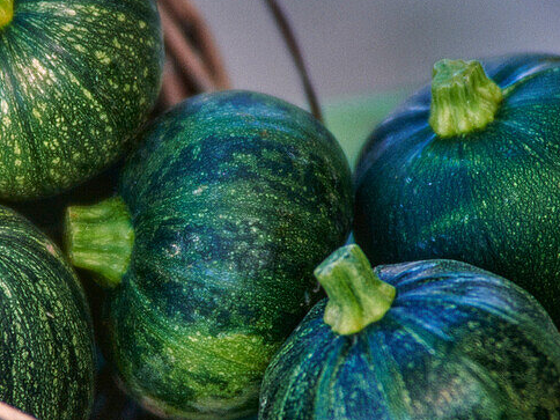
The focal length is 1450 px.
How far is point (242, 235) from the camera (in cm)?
40.4
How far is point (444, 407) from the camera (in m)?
0.346
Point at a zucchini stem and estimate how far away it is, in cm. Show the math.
Pixel: (101, 238)
Edge pixels: (94, 203), (111, 287)
Apparent size = sqrt((111 - 94)**2 + (287 - 203)**2) = 86 px
Actual size ~ 2.5 cm
Distance = focal length * actual size / apparent size = 1450 * 2.5 / 86 = 42.2 cm
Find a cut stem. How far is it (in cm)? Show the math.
Pixel: (353, 290)
Edge pixels: (338, 249), (366, 328)
Apparent size = sqrt((366 - 338)**2 + (328 - 249)**2) = 84 px
Actual size ~ 2.1 cm
Distance = focal length * actual size / apparent size = 1450 * 2.1 / 84 = 36.2 cm
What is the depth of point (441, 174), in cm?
41.1
